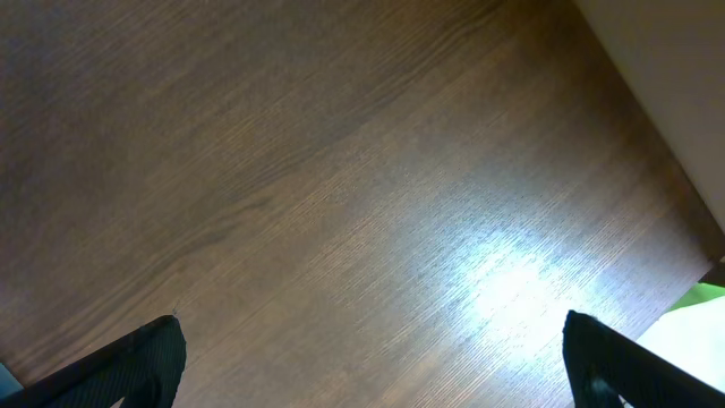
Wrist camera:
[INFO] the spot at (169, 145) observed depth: 32.8 centimeters
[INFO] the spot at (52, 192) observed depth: 31.4 centimeters
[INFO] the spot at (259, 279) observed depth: 34.4 centimeters
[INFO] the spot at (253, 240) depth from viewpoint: 34.2 centimeters
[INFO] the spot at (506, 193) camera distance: 38.0 centimeters
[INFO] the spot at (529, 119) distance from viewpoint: 38.2 centimeters
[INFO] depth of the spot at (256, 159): 34.0 centimeters
